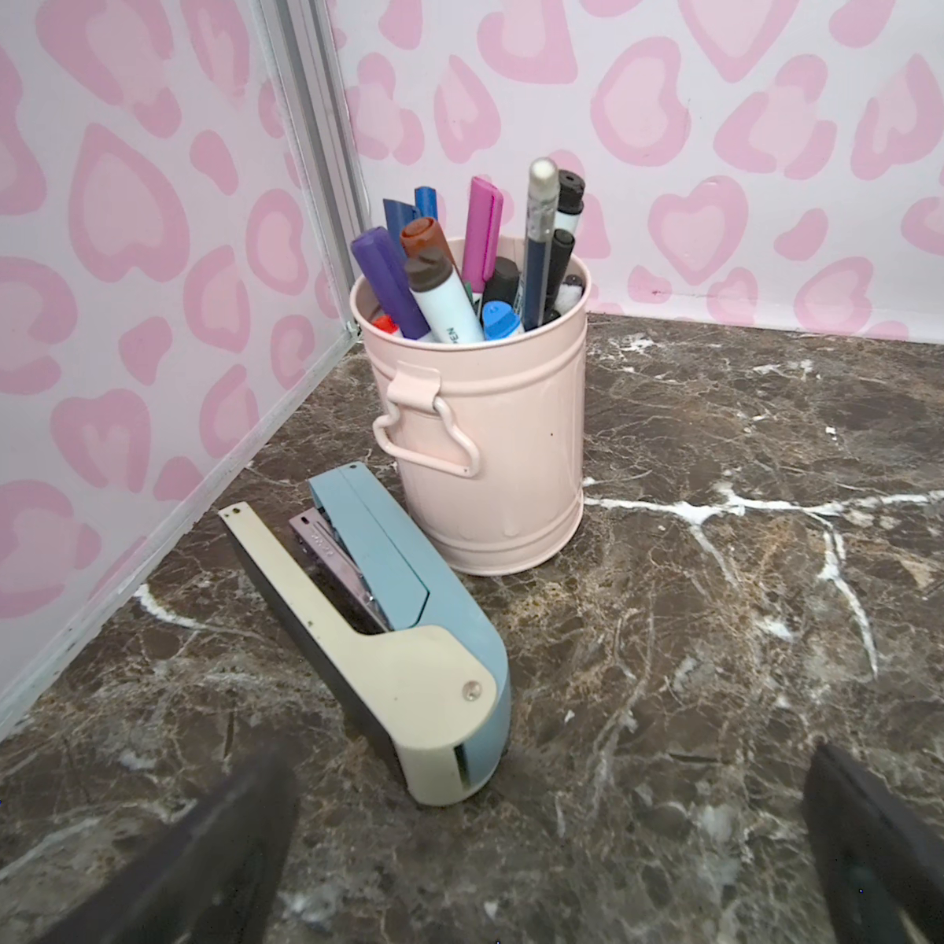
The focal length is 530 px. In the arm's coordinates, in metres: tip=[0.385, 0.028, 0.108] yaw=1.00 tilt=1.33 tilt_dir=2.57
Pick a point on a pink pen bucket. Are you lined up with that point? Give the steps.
Pink pen bucket: at (488, 441)
Spot straight below the gripper: (543, 923)
Offset right in the image ≈ -0.019 m
Offset up in the image ≈ 0.120 m
Image right, in the arm's axes = (cos(yaw), sin(yaw)) = (cos(1.00), sin(1.00)) = (0.540, 0.841)
Image up, in the arm's axes = (-sin(yaw), cos(yaw)) = (-0.841, 0.540)
Move = offset right × image right + offset up × image up = -0.019 × (0.540, 0.841) + 0.120 × (-0.841, 0.540) = (-0.111, 0.049) m
Target = tip + move = (0.385, 0.028) + (-0.111, 0.049) = (0.274, 0.077) m
Length of the move = √((-0.111)² + 0.049²) = 0.121 m
Lined up (within 0.02 m)? 0.121 ≥ 0.02, so no
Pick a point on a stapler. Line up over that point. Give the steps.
Stapler: at (397, 622)
Spot straight below the gripper: (543, 923)
Offset right in the image ≈ -0.052 m
Offset up in the image ≈ 0.075 m
Image right, in the arm's axes = (cos(yaw), sin(yaw)) = (cos(1.00), sin(1.00)) = (0.540, 0.841)
Image up, in the arm's axes = (-sin(yaw), cos(yaw)) = (-0.841, 0.540)
Move = offset right × image right + offset up × image up = -0.052 × (0.540, 0.841) + 0.075 × (-0.841, 0.540) = (-0.091, -0.003) m
Target = tip + move = (0.385, 0.028) + (-0.091, -0.003) = (0.294, 0.025) m
Length of the move = √((-0.091)² + (-0.003)²) = 0.091 m
Lined up before the move (within 0.02 m)? 0.091 ≥ 0.02, so no
